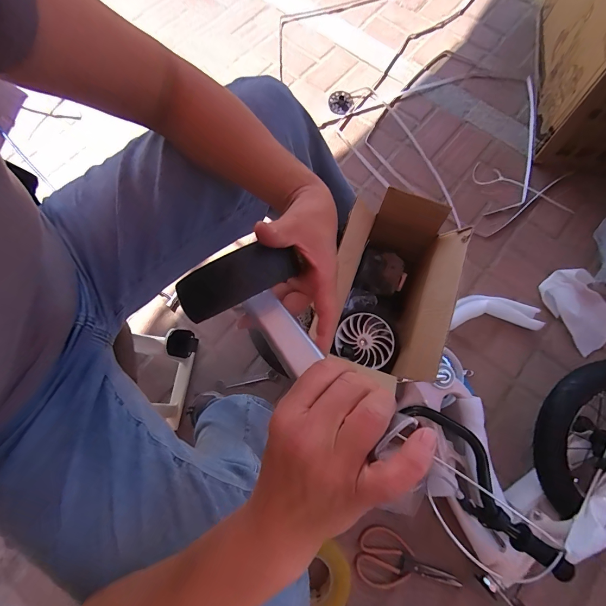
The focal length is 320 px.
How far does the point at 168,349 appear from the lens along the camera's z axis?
2.119ft

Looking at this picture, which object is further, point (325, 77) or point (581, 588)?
point (325, 77)

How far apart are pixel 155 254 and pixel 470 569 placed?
0.81m

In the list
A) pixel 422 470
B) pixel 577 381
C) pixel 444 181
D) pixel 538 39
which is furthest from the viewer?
pixel 538 39

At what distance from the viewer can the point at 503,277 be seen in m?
0.81

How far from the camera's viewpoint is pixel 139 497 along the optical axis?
12.38 inches

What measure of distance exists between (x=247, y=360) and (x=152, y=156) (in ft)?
1.65

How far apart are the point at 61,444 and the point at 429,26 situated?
142.9 centimetres

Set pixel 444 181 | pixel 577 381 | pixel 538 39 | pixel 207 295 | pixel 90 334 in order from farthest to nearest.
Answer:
pixel 538 39 > pixel 444 181 > pixel 577 381 > pixel 90 334 > pixel 207 295

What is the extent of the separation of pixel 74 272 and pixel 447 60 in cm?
121.7

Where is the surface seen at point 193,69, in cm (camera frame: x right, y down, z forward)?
(-10.9, -23.3, 32.4)

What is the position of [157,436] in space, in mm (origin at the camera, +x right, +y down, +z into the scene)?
(-169, 155, 378)

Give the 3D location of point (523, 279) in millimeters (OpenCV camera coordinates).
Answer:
(549, -59, 810)

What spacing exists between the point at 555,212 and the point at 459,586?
2.973ft

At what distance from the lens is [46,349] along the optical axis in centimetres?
32.7

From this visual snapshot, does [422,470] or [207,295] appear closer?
[422,470]

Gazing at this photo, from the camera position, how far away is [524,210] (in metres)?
0.87

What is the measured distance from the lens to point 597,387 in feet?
2.05

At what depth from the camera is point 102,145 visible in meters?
1.01

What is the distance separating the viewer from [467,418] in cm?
65.8

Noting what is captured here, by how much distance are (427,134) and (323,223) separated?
2.840ft

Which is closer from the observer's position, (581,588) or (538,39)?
(581,588)

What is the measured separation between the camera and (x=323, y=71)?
3.471 ft
